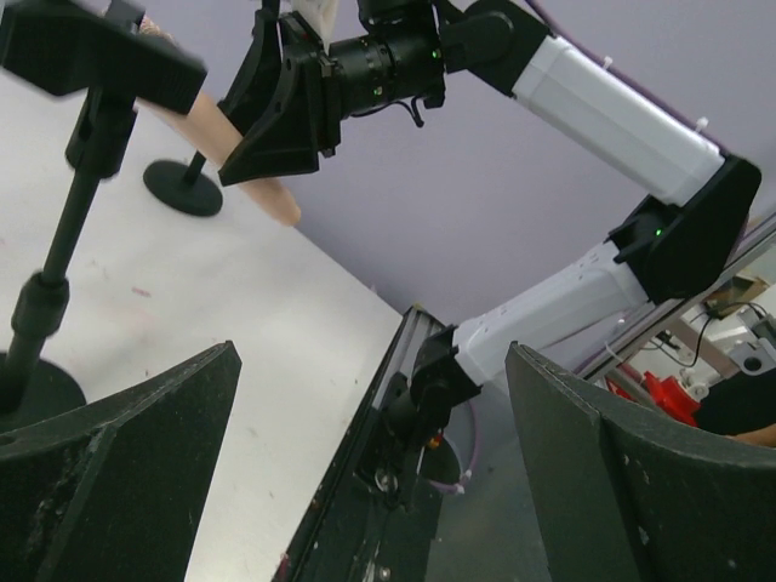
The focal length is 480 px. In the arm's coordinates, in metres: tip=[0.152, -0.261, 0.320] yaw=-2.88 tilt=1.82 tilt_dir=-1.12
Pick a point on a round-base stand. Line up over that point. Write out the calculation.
Round-base stand: pixel (67, 230)
Spot straight below the gripper: below the image
Offset right in the image ~ -0.133 m
Offset up in the image ~ 0.116 m
Image right, in the arm's axes = (cos(yaw), sin(yaw)) = (cos(-2.88), sin(-2.88)) = (-0.966, -0.259)
Image up, in the arm's axes = (-sin(yaw), cos(yaw)) = (0.259, -0.966)
Move = offset right * image right + offset up * image up = -0.133 * (-0.966, -0.259) + 0.116 * (0.259, -0.966) = (0.159, -0.078) m
Goal = tip + move = (0.152, -0.261) + (0.159, -0.078) = (0.311, -0.339) m
Distance to move = sqrt(0.159**2 + (-0.078)**2) = 0.177 m
Lined up already (within 0.02 m)? 0.177 >= 0.02, so no
